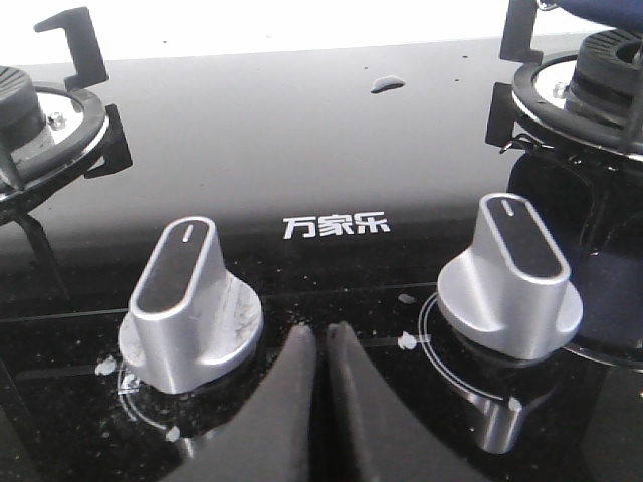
(1) Relative to the gripper, where exactly is the knobs at (192, 302): left/right, above/below, ahead/behind in centimeters?
Solution: left by 3.3, then up by 0.7, then forward by 1.5
